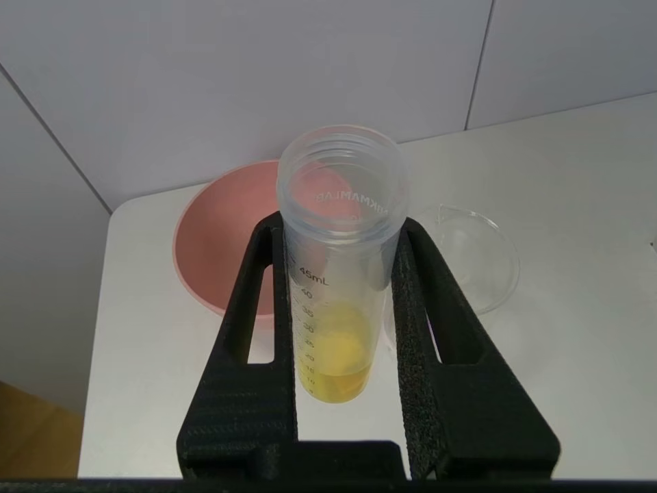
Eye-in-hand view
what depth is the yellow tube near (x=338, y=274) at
11.3 cm
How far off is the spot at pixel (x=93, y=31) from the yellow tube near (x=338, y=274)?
31.9 cm
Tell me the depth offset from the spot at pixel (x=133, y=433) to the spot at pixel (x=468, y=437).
-27.6 cm
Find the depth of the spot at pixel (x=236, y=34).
34.6 cm
